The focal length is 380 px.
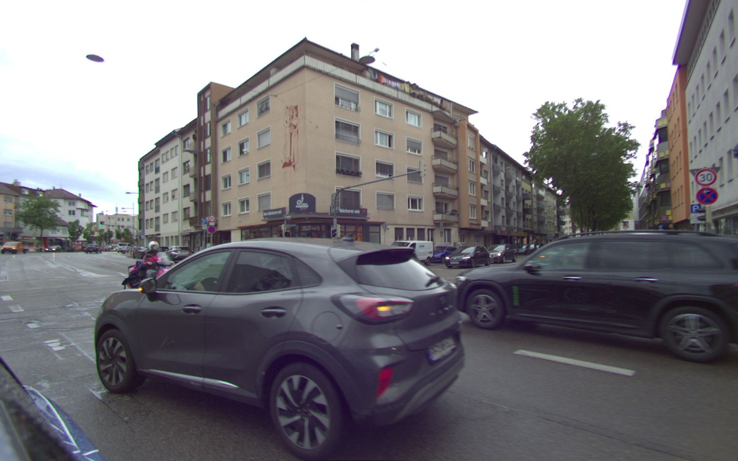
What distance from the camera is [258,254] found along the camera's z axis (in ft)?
114

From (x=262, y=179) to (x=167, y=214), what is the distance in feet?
89.2

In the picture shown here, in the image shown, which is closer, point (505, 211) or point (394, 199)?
point (394, 199)

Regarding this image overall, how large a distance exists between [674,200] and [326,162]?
3298 centimetres

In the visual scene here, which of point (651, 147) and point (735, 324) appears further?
point (651, 147)

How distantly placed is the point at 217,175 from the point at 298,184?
16.1m

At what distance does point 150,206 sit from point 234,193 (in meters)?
31.3

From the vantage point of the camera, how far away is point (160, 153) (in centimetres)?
5530

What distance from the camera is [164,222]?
55126 mm

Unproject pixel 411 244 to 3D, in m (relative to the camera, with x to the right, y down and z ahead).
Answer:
(4.78, 1.42, 37.80)

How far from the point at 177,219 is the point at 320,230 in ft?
97.3

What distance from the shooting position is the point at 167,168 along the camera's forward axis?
5443 cm

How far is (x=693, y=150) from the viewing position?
27658mm

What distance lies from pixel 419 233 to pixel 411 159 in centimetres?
733

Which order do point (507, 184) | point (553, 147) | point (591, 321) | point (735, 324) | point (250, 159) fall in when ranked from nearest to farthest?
point (735, 324) < point (591, 321) < point (250, 159) < point (553, 147) < point (507, 184)

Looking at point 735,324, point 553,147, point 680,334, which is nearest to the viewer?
point 735,324

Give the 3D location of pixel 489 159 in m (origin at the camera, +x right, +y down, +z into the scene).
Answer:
(18.42, -9.92, 55.83)

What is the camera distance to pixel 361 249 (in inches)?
1305

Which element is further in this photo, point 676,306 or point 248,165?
point 248,165

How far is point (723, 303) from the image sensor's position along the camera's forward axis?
4.57 m

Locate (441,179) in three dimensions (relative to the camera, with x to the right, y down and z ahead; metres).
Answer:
(8.71, -5.35, 42.55)

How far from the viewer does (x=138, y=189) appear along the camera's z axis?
68.0 metres

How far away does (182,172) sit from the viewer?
50025mm
